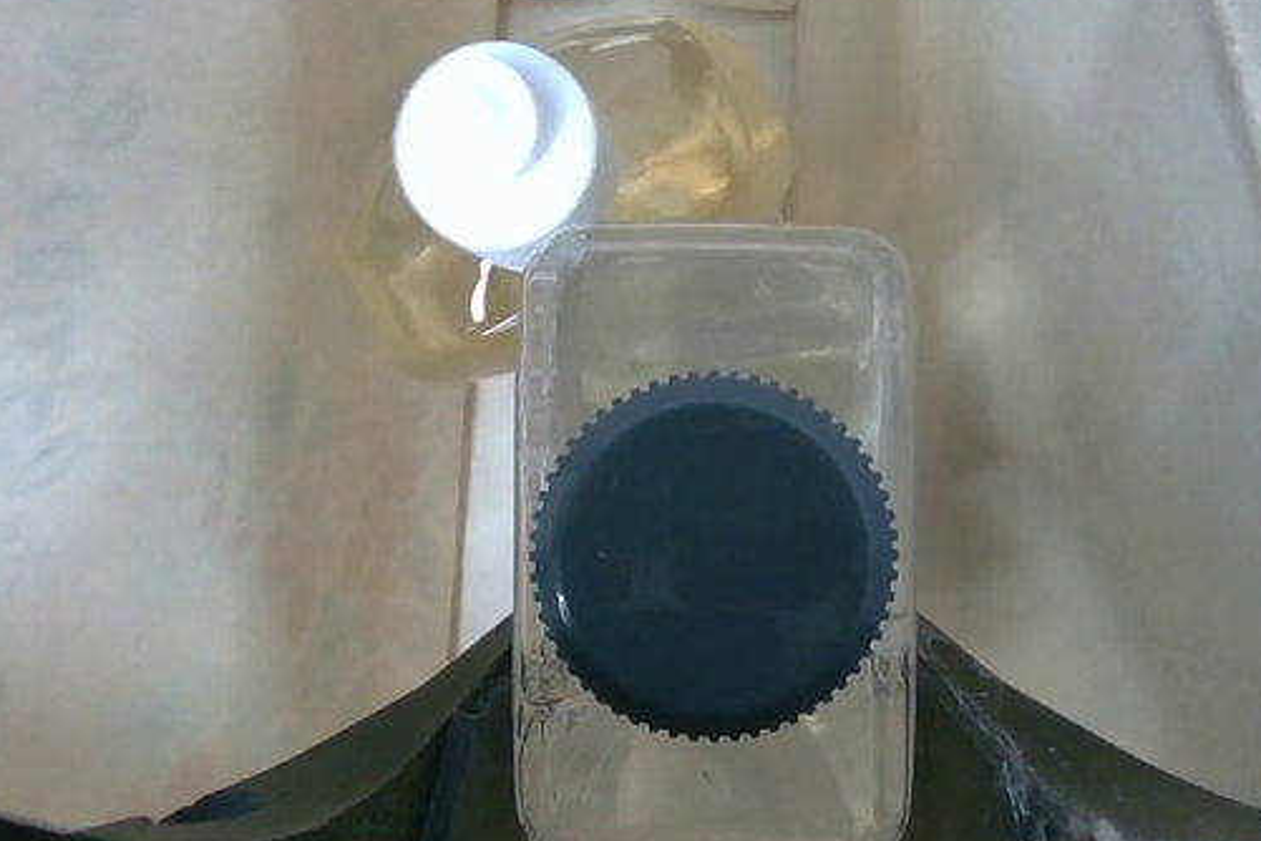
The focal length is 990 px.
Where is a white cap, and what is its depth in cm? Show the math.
Location: (499, 139)
Endpoints: (415, 205), (584, 97)
Size in the image = sqrt((584 - 415)^2 + (205 - 97)^2) = 201 px
Physical size: about 3.0 cm
Depth = focal length * physical size / size in the image = 990 * 3.0 / 201 = 14.8 cm
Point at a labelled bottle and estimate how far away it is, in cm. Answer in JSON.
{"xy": [645, 119], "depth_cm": 16.2}
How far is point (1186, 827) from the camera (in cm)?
6.7
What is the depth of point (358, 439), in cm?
24.5
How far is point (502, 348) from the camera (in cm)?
18.6
